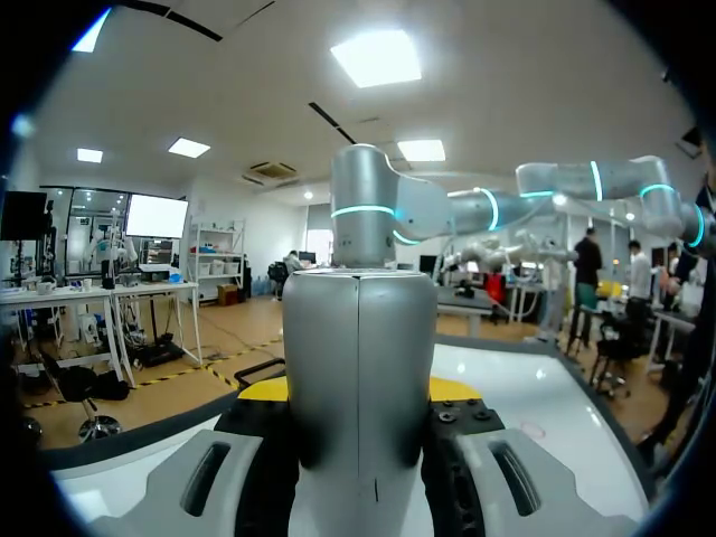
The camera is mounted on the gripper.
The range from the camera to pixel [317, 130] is 2.6 m.
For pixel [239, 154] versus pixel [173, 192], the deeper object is pixel [173, 192].
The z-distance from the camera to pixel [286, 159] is 3.4 m.
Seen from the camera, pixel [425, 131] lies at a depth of 2.5 m.
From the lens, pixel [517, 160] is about 2.6 m away.
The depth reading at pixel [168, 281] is 1.4 m.
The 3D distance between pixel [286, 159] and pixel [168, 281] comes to 2.8 m.
